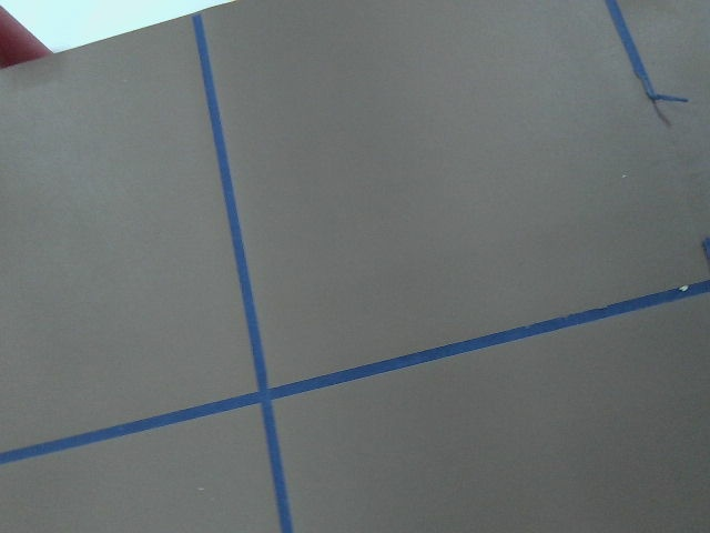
[request] The surface at <217, 355> is how far from the camera? Reply in plain English.
[reply] The estimated depth of the surface at <217, 355> from the camera is 0.463 m.
[request] distance from camera to the surface at <39, 342>? Reply in plain English.
[reply] Relative to the camera, the surface at <39, 342> sits at a depth of 0.480 m.
[request] From where this photo was taken, how far away is the surface at <698, 101>? Reply in plain English.
[reply] Measured from the camera, the surface at <698, 101> is 0.469 m away.
[request] Measure the straight-line distance from the surface at <158, 350> to the surface at <698, 101>. Reply in plain English.
[reply] distance from the surface at <158, 350> to the surface at <698, 101> is roughly 0.542 m
[request] From where this photo was taken, how far away is the surface at <703, 34>? Reply in plain English.
[reply] The surface at <703, 34> has a depth from the camera of 0.481 m.
[request] The surface at <141, 390> — depth? Reply in plain English.
[reply] The surface at <141, 390> is at a depth of 0.463 m.
[request] Can you tell how far the surface at <332, 312> is from the camera? Reply in plain English.
[reply] Relative to the camera, the surface at <332, 312> sits at a depth of 0.462 m.
